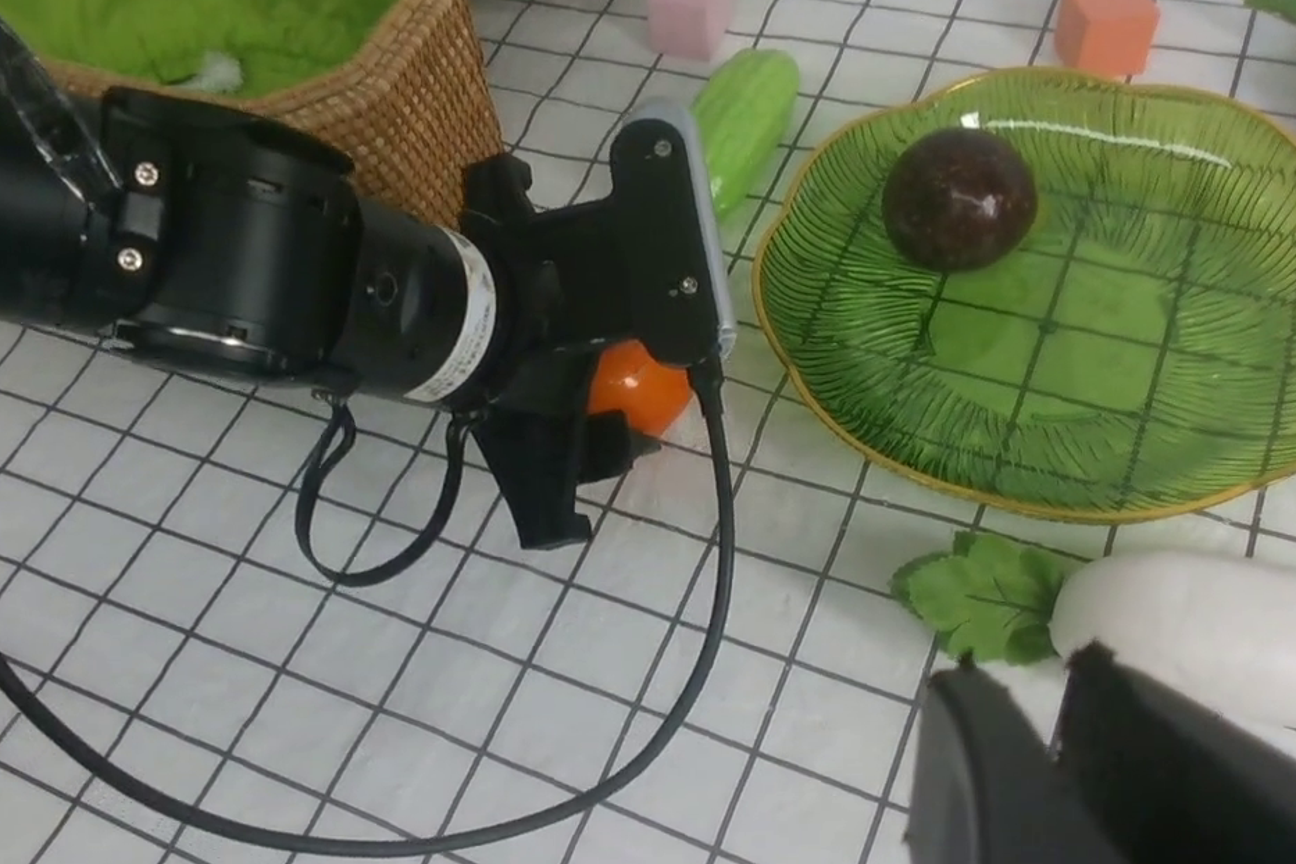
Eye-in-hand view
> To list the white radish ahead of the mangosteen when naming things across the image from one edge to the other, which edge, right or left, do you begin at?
Right.
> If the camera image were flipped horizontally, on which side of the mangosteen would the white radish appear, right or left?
Left.
